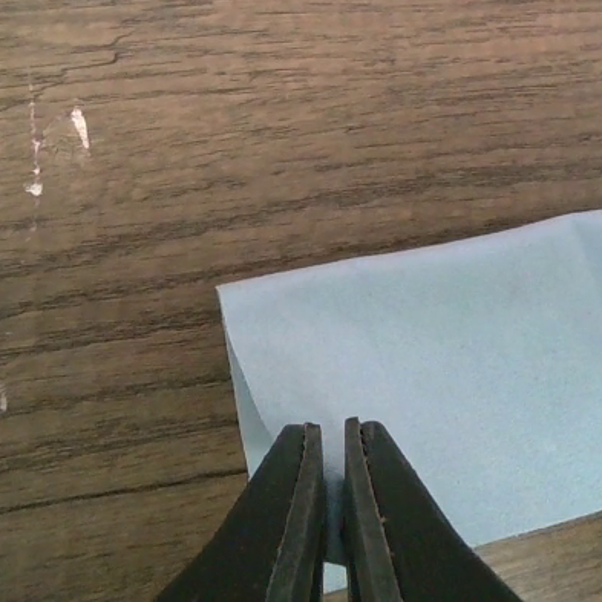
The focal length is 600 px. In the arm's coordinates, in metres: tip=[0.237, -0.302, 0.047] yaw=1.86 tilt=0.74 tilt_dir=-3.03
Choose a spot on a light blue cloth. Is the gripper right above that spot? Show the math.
Light blue cloth: pixel (564, 368)
Spot straight below the gripper: (307, 447)
Error right in the image ≈ 0.060 m
Error up in the image ≈ 0.017 m
Image right, in the arm's axes = (cos(yaw), sin(yaw)) = (cos(1.86), sin(1.86)) = (-0.285, 0.958)
Image up, in the arm's axes = (-sin(yaw), cos(yaw)) = (-0.958, -0.285)
Move = error right × image right + error up × image up = 0.060 × (-0.285, 0.958) + 0.017 × (-0.958, -0.285) = (-0.033, 0.053) m
New position = tip + move = (0.237, -0.302) + (-0.033, 0.053) = (0.204, -0.249) m
Length of the move = √((-0.033)² + 0.053²) = 0.062 m
Lined up (within 0.02 m)? 0.062 ≥ 0.02, so no
